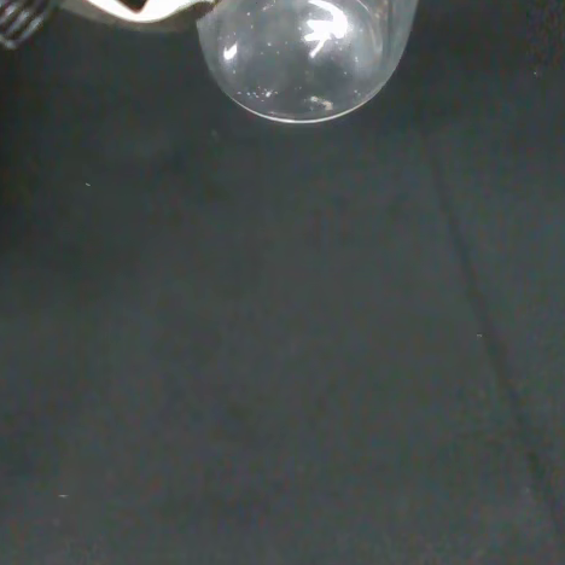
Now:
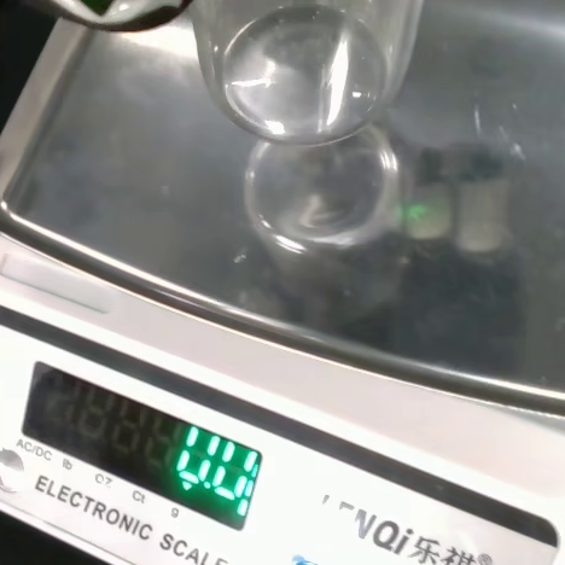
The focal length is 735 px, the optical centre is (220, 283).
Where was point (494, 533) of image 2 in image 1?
out of view
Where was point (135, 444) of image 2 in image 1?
out of view
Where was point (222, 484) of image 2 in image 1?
out of view
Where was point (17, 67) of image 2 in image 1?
out of view
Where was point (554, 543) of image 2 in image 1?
out of view
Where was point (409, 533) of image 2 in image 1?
out of view
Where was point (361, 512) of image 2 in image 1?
out of view
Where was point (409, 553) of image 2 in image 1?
out of view
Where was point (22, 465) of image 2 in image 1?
out of view
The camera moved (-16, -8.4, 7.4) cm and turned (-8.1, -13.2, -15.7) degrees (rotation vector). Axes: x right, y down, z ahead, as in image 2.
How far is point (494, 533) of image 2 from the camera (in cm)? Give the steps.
Same point in image 1: out of view, so can't triangulate
Estimated depth: about 18.8 cm
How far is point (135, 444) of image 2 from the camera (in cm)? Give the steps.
Same point in image 1: out of view, so can't triangulate
Estimated depth: about 22.8 cm
